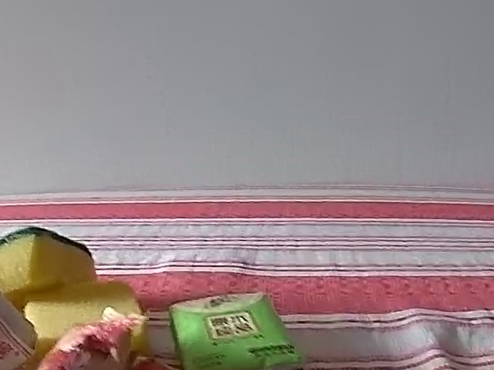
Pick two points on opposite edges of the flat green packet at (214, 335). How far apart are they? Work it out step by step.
Actual span: about 4.8 cm
Edge pixels: (173, 340), (285, 329)
Span in pixels = sqrt((285 - 173)^2 + (340 - 329)^2) = 113 px
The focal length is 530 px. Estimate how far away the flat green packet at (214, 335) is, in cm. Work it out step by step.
Depth = focal length * actual span / span in pixels = 530 * 4.8 / 113 = 22.5 cm
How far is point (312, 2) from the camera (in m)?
0.48
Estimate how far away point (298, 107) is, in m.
0.52
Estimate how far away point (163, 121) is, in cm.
52.4
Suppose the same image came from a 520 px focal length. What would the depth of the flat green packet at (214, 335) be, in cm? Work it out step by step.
Depth = focal length * actual span / span in pixels = 520 * 4.8 / 113 = 22.1 cm
